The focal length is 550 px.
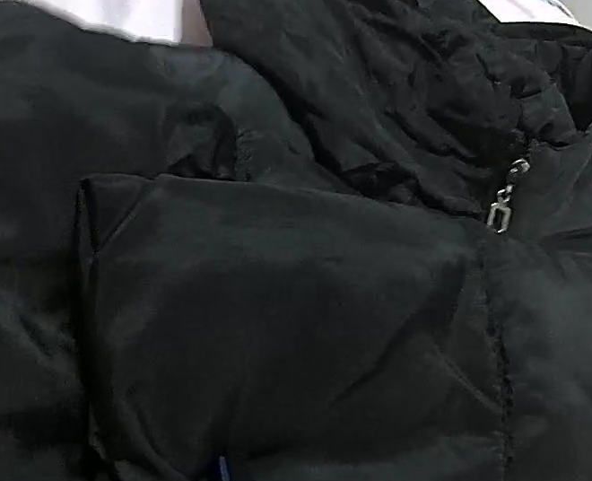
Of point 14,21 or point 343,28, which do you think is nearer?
point 14,21

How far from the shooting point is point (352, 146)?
20.8cm

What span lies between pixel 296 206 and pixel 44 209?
0.194ft

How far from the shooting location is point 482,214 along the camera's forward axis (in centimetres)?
23.8

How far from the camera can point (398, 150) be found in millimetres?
217

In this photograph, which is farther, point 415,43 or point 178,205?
point 415,43

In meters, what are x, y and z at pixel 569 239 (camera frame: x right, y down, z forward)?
(0.142, -0.005, 0.261)

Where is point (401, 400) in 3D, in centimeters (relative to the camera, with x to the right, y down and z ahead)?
(2.6, 3.6, 12.4)

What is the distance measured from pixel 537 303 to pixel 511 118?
0.480 ft

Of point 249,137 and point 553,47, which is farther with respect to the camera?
point 553,47

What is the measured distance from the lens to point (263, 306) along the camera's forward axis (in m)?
0.115

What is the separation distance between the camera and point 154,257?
111 mm

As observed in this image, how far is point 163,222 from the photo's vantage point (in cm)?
11.7

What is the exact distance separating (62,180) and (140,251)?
25 mm

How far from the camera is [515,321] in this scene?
15.0 centimetres

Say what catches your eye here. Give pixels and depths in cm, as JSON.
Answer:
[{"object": "black padded hooded jacket", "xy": [276, 345], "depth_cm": 11.4}]

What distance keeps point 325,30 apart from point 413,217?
0.355ft

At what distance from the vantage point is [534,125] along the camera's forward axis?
28.0 centimetres
